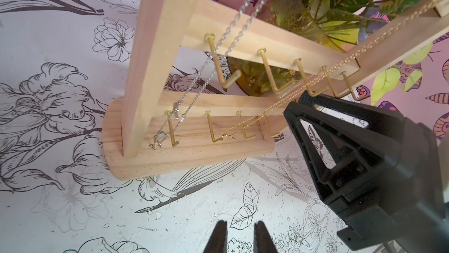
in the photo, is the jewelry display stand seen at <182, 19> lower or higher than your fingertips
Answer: In the photo, the jewelry display stand seen at <182, 19> appears higher than the fingertips.
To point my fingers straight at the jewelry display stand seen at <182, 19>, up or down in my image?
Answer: It has to go up to point at the jewelry display stand.
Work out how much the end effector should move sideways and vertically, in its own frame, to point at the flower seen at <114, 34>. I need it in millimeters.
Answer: In the gripper's frame, pointing the fingers straight at the flower seen at <114, 34> calls for a shift of 173 mm to the left and 78 mm up.
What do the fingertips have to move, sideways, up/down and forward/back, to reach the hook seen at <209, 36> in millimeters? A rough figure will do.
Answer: 18 mm to the left, 83 mm up and 49 mm forward in the hand's frame.
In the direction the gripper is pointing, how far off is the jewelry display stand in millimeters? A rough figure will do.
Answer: About 23 mm.
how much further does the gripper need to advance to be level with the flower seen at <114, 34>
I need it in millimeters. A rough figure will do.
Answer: About 213 mm, forward only.
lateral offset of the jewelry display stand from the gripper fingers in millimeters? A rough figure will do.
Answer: Close to 25 mm to the left.
